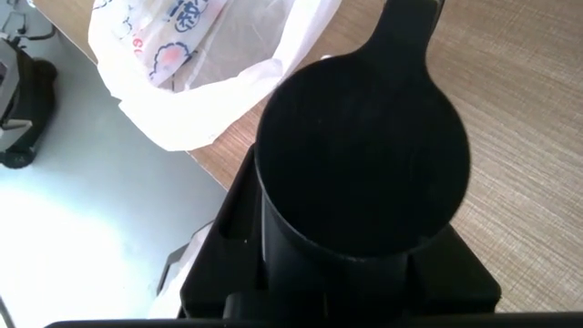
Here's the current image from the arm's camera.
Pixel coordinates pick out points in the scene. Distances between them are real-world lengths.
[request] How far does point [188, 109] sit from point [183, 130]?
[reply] I get 3.8 centimeters.
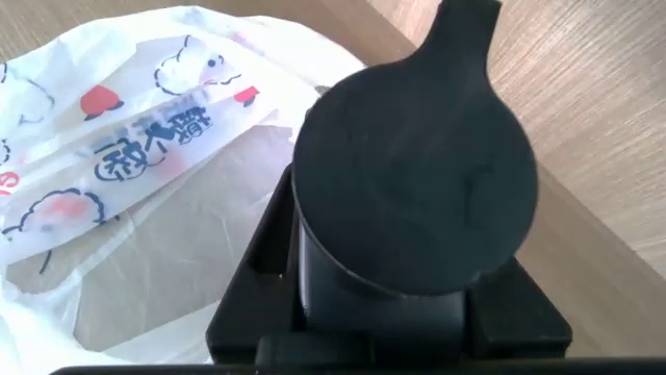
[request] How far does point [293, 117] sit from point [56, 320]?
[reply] I get 23.6 centimeters.
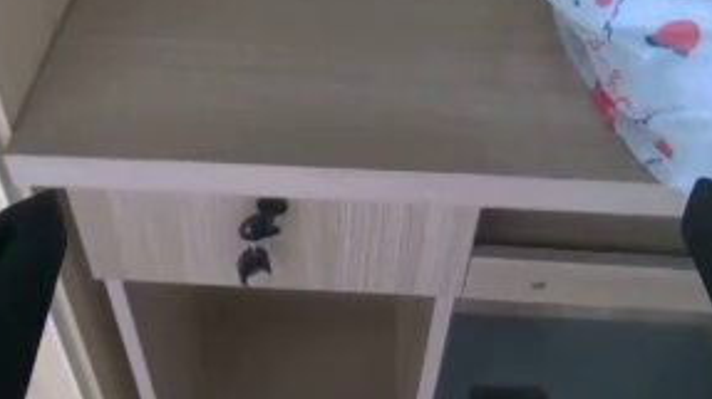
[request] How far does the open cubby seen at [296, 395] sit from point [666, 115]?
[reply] I get 58.4 centimeters.
